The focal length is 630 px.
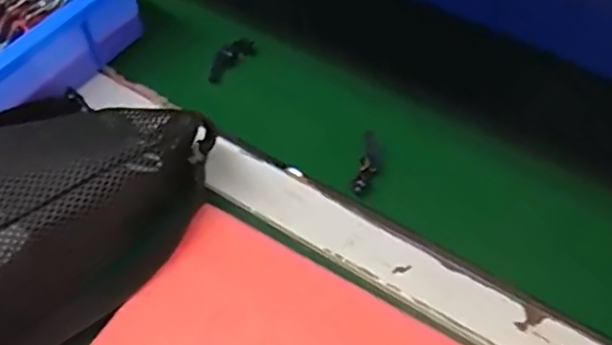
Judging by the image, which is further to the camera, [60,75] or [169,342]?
[60,75]

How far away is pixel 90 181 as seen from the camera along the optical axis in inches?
15.26

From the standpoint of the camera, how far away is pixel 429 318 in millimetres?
406

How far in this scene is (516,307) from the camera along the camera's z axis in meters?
0.405

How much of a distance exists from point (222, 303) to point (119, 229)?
8.2 centimetres

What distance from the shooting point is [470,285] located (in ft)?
1.367

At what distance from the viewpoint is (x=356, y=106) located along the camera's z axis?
1.809ft

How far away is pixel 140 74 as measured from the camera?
60.8cm

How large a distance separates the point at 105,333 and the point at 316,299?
135 millimetres

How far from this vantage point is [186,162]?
42.0cm

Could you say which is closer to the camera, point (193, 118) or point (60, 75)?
point (193, 118)

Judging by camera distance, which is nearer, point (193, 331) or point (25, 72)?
point (193, 331)

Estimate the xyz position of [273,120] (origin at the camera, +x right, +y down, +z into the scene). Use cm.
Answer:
(-2.8, -4.4, 54.1)

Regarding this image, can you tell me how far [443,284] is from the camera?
418mm

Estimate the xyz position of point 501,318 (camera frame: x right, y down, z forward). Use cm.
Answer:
(12.4, 9.2, 40.2)

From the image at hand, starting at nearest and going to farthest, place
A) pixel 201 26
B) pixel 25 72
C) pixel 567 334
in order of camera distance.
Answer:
1. pixel 567 334
2. pixel 25 72
3. pixel 201 26

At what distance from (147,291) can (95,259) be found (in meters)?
0.039

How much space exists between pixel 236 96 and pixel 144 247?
168 mm

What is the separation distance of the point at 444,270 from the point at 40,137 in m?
0.282

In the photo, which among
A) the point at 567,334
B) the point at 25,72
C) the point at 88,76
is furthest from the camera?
the point at 88,76

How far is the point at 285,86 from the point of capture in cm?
54.5

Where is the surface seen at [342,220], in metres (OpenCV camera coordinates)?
(0.026, 0.034, 0.449)

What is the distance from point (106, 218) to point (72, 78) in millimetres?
161
